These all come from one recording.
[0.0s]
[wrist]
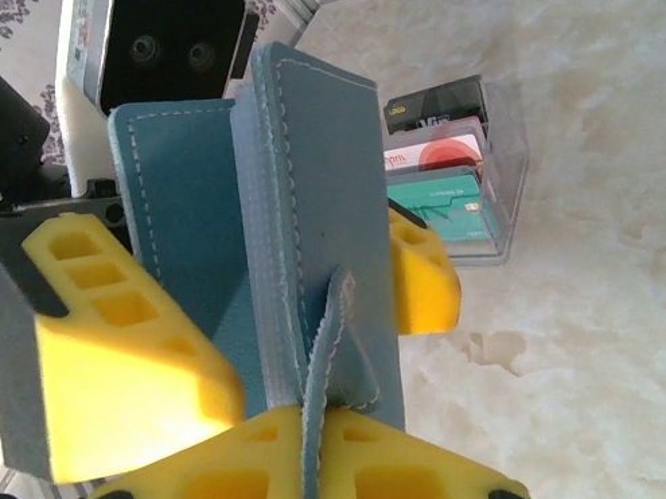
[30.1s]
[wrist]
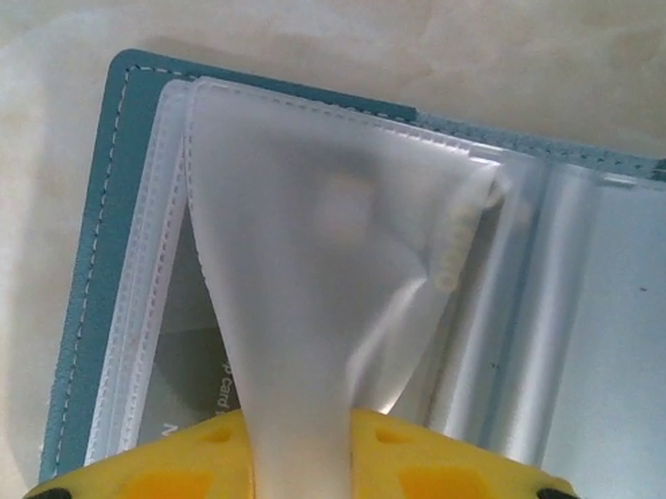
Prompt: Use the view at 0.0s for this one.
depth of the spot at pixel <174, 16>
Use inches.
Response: Its depth is about 5.8 inches.

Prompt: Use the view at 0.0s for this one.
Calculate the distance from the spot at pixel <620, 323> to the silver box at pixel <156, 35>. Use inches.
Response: Somewhere around 11.4 inches.

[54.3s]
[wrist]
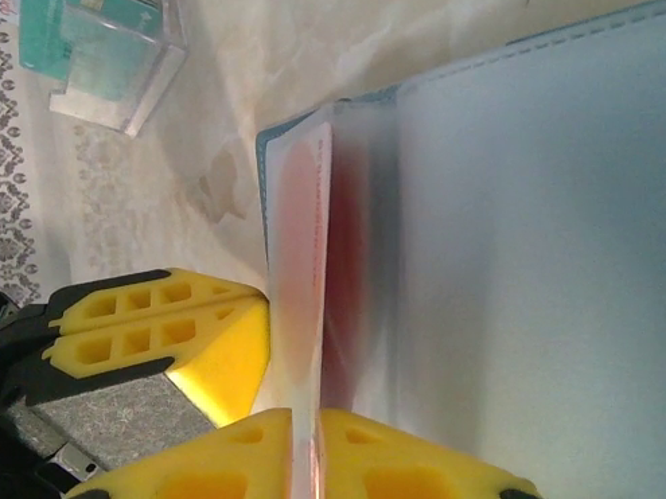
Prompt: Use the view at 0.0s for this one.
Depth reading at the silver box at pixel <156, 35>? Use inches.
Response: Somewhere near 5.8 inches.

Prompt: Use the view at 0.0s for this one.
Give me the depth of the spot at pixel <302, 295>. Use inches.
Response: 3.8 inches from the camera.

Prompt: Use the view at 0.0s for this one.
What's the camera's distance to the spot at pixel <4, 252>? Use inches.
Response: The camera is 4.2 inches from the spot at pixel <4, 252>.

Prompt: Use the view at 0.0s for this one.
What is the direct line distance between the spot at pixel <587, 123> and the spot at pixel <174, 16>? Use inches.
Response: 13.4 inches

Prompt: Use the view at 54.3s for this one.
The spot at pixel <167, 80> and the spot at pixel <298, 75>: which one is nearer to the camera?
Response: That would be the spot at pixel <298, 75>.

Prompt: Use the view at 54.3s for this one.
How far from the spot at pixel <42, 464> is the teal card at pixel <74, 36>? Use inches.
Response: They're about 6.8 inches apart.

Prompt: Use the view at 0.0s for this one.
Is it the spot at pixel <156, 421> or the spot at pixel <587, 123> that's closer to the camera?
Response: The spot at pixel <156, 421> is closer to the camera.

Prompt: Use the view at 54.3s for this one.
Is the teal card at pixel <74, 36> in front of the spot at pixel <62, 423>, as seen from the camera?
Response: no

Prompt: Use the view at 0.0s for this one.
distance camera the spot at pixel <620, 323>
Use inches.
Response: I'd say 12.2 inches.

